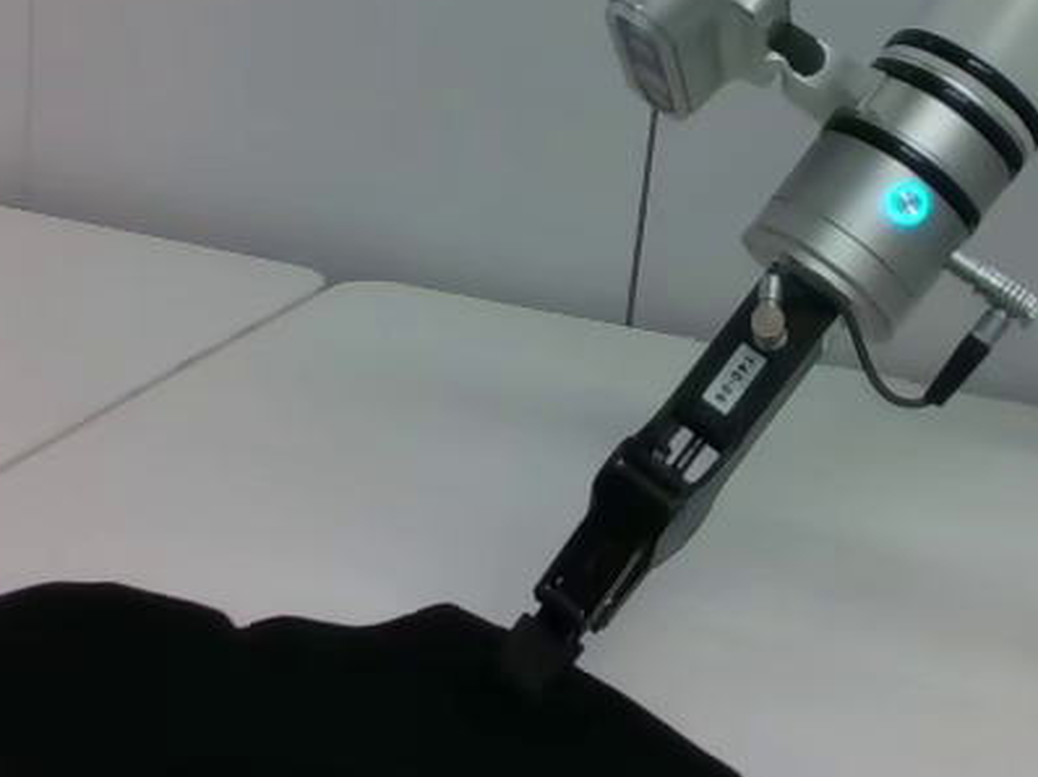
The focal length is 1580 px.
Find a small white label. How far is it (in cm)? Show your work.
Position in the image: (744, 368)
Edge pixels: (712, 407), (754, 353)
Span in pixels = √((754 - 712)² + (407 - 353)²) = 68 px
Actual span ≈ 1.9 cm
Depth = focal length · actual span / span in pixels = 1580 · 1.9 / 68 = 44.1 cm
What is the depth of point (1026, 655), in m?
0.551
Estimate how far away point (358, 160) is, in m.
0.892
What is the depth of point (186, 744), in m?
0.430
